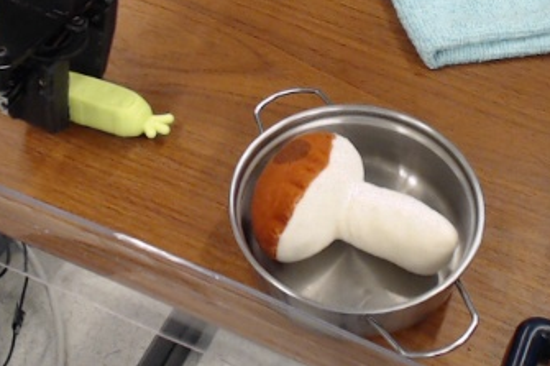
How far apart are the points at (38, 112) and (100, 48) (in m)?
0.045
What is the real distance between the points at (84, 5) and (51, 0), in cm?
1.7
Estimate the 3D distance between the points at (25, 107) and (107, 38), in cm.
5.1
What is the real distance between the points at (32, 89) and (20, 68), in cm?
1.2
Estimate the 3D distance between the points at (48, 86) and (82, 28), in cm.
5.6
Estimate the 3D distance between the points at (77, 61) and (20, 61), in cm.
8.5
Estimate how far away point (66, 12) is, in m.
0.412
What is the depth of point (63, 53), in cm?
48.0
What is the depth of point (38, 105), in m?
0.440
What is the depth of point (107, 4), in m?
0.449
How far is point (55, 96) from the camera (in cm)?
42.6
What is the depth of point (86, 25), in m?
0.467
